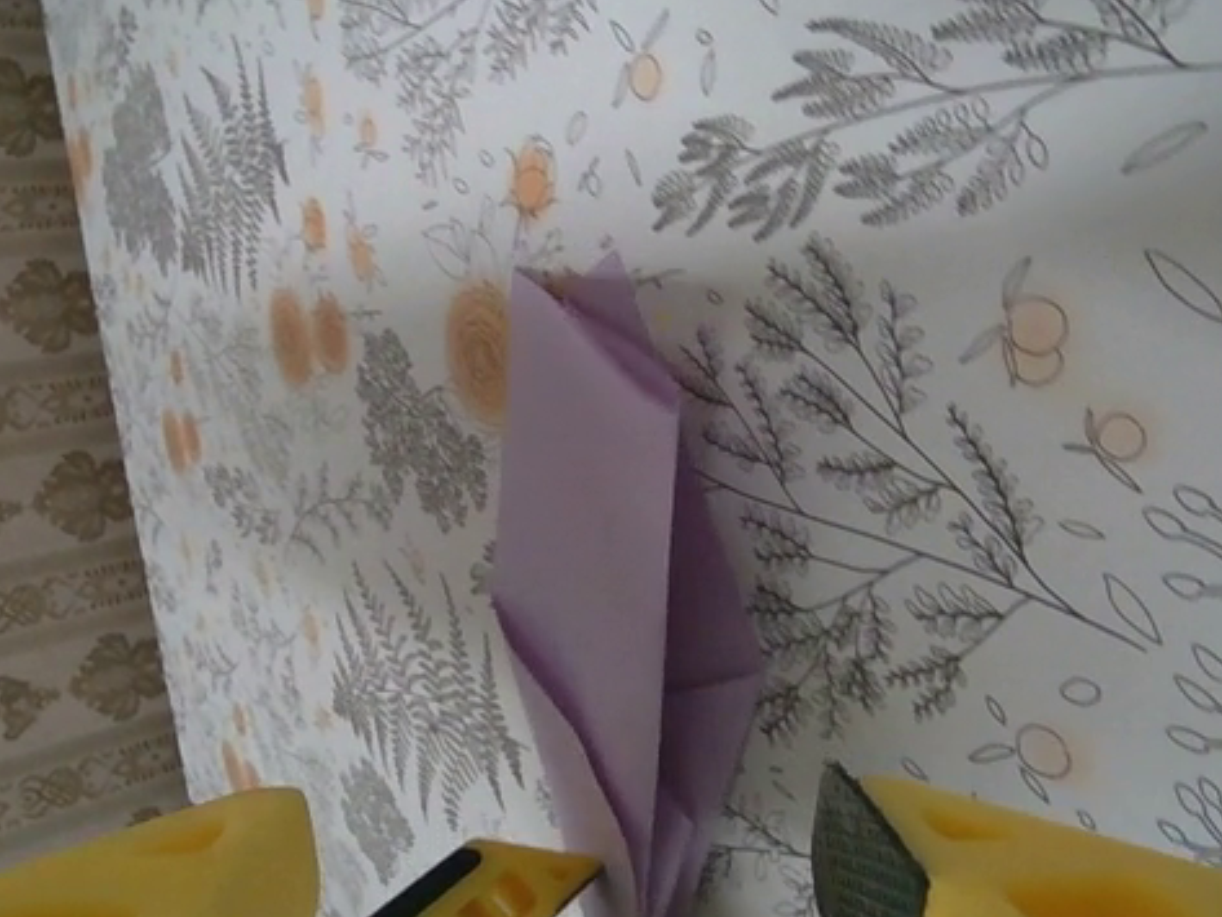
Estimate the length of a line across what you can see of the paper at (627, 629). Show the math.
Physical span ≈ 15.3 cm
Edge pixels: (526, 278), (698, 874)
Apparent span = √((698 − 526)² + (874 − 278)²) = 620 px
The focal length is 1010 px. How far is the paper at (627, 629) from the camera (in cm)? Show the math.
Depth = focal length × physical span / apparent span = 1010 × 15.3 / 620 = 24.9 cm
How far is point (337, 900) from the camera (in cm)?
49.1
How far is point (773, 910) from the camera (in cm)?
22.6
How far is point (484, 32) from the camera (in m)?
0.26
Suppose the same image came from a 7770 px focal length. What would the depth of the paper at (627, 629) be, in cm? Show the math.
Depth = focal length × physical span / apparent span = 7770 × 15.3 / 620 = 191.7 cm
